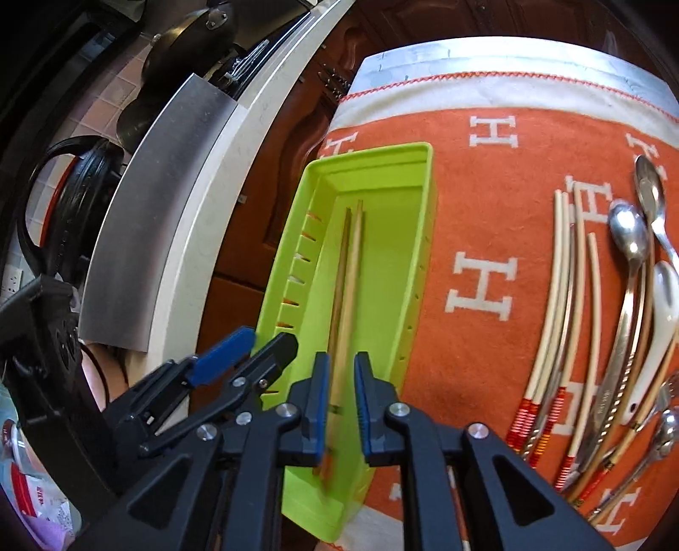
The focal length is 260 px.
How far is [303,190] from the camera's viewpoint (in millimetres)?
216

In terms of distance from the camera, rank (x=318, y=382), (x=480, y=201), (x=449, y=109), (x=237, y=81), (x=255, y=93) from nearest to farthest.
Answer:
(x=318, y=382), (x=480, y=201), (x=449, y=109), (x=255, y=93), (x=237, y=81)

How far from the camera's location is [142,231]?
0.700 feet

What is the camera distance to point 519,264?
146mm

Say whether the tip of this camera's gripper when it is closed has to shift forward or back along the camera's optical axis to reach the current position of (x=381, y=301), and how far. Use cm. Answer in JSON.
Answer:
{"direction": "forward", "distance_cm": 6.8}

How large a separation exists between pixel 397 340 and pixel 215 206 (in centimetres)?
21.6

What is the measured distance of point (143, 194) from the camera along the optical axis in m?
0.21

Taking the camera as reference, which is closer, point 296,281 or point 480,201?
point 480,201

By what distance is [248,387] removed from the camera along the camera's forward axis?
110mm

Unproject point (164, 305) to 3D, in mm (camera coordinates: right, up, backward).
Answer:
(-175, -13, -215)

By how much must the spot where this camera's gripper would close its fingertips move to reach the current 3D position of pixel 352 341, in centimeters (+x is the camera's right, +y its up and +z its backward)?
(0.8, -0.3, -7.3)

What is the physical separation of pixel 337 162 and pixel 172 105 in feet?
0.76

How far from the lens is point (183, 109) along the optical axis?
21.5 centimetres

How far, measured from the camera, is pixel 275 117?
284 mm

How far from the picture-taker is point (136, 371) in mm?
255

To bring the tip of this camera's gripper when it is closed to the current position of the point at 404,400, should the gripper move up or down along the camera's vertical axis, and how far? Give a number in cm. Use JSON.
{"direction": "down", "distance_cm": 4.1}

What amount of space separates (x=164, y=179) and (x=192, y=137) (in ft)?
0.22

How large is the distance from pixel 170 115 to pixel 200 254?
0.19m

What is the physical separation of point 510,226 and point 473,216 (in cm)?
3.0

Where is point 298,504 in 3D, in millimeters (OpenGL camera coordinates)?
(-35, -180, -163)

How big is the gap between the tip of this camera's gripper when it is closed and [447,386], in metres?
0.08

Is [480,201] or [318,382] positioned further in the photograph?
[480,201]

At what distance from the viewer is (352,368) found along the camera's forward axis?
0.645 ft

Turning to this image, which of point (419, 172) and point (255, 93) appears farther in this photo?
point (255, 93)

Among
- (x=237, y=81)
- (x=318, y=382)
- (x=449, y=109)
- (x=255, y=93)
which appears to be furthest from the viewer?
(x=237, y=81)

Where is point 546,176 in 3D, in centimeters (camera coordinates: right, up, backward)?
(16.2, 9.1, -14.0)

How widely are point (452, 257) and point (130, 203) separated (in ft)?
1.02
